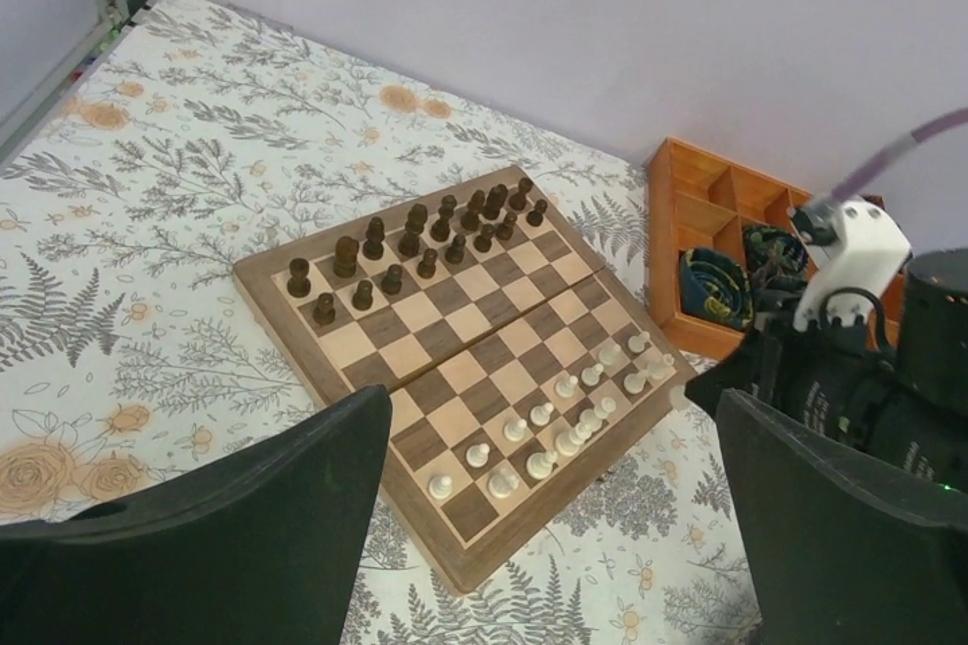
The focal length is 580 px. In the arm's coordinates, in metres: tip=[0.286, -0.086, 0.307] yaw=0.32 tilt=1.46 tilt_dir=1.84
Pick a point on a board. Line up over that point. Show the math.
Board: pixel (468, 343)
Where the gripper would land: (396, 584)
Error right in the picture ~ 0.027 m
Error up in the picture ~ 0.179 m
Picture right, in the arm's axes = (cos(yaw), sin(yaw)) = (cos(0.32), sin(0.32)) = (0.949, 0.315)
Picture up, in the arm's axes = (-sin(yaw), cos(yaw)) = (-0.315, 0.949)
Move = error right * picture right + error up * picture up = 0.027 * (0.949, 0.315) + 0.179 * (-0.315, 0.949) = (-0.031, 0.178) m
Target = tip + move = (0.286, -0.086) + (-0.031, 0.178) = (0.255, 0.092) m
Distance to move = sqrt((-0.031)**2 + 0.178**2) = 0.181 m
Lined up before moving (within 0.02 m)? 0.181 >= 0.02, so no
